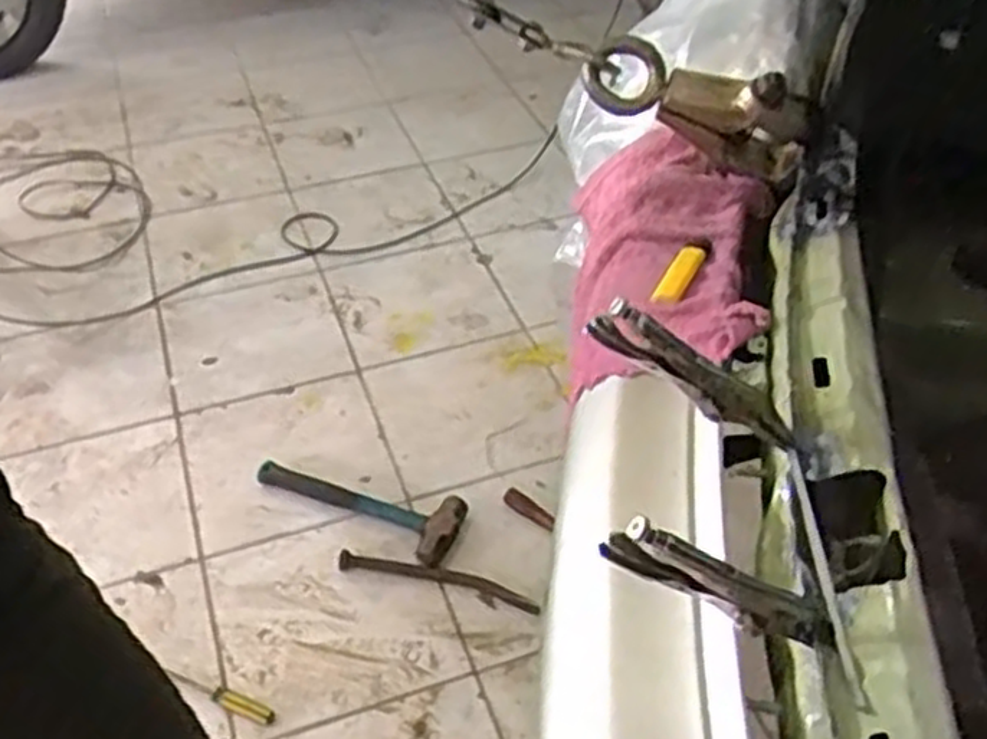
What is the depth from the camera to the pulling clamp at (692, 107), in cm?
82.2
